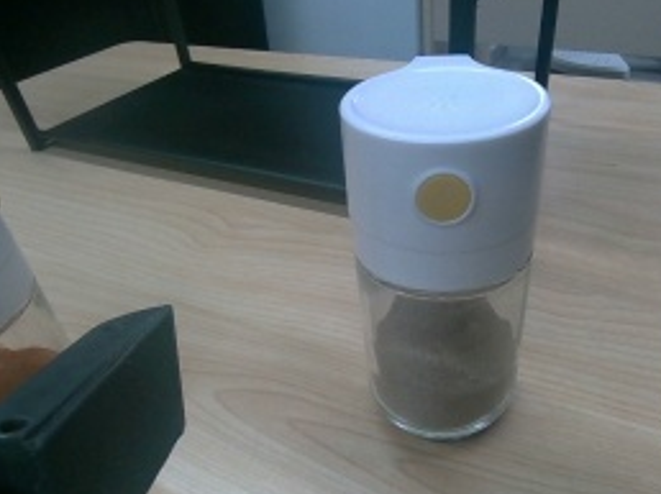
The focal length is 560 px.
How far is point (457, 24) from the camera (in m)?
0.25
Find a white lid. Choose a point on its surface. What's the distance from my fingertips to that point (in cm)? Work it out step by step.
Where the fingertips would meet: at (420, 325), depth ≈ 11.2 cm
White lid: at (447, 119), depth ≈ 14.4 cm
Ahead = object depth - fingertip depth = 14.4 - 11.2 = 3.2 cm
Right of the fingertips ≈ 1.0 cm
Down from the fingertips ≈ -5.2 cm
Straight-line distance = sqrt(ahead^2 + right^2 + down^2) = sqrt(3.2^2 + 1.0^2 + (-5.2)^2) = 6.2 cm
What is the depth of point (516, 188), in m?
0.15
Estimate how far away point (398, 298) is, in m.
0.17
